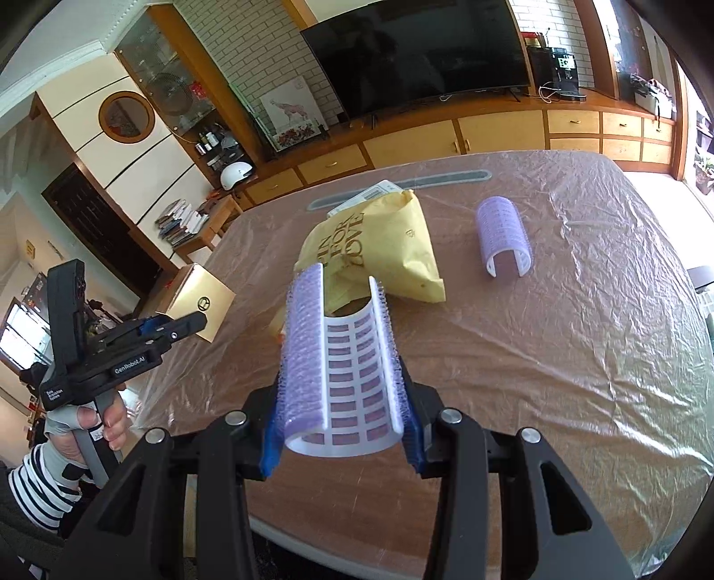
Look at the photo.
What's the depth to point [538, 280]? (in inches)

7.4 in

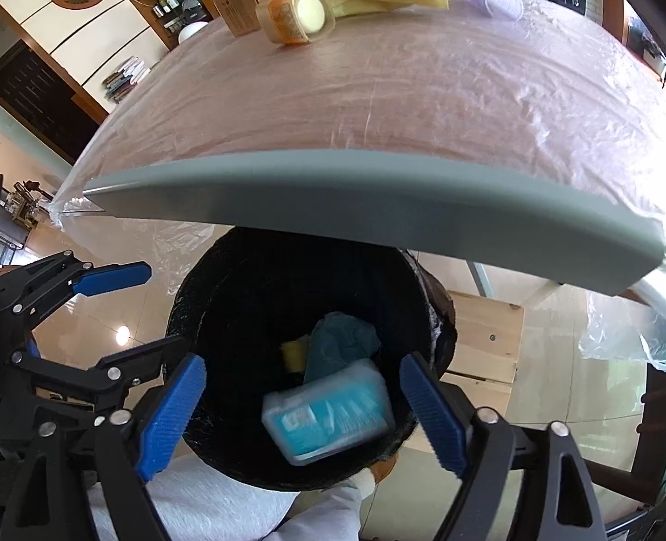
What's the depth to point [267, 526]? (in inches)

9.6 in

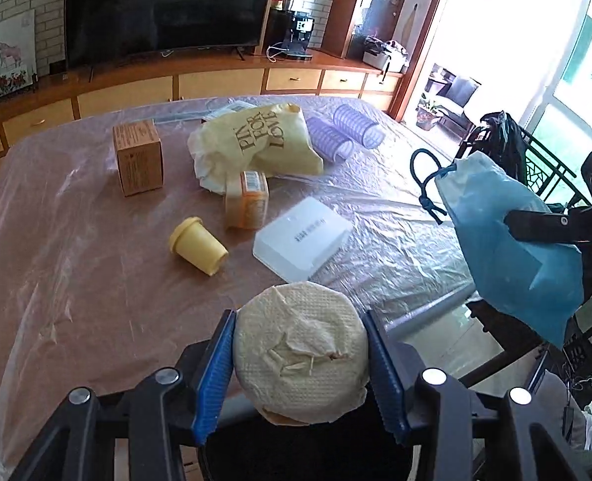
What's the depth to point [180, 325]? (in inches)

7.8 in

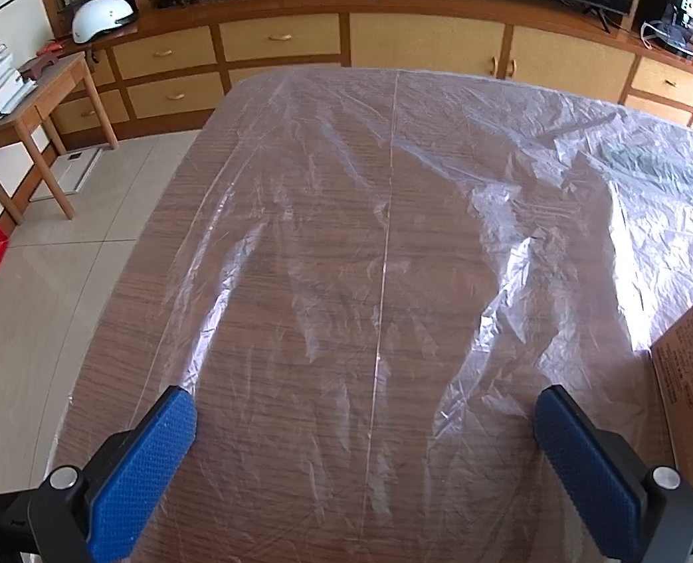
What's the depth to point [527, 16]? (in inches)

44.4 in

